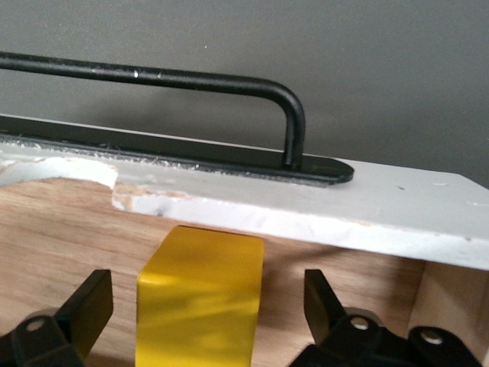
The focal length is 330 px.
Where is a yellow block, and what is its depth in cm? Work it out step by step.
Pixel: (199, 284)
Edges: (137, 294), (258, 304)
Span in pixels = √((258 − 137)² + (304 − 294)²) = 121 px
Real span ≈ 4.8 cm
Distance = focal length × real span ÷ span in pixels = 330 × 4.8 ÷ 121 = 13.1 cm
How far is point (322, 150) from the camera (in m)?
0.273
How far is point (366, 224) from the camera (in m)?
0.093
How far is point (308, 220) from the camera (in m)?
0.095
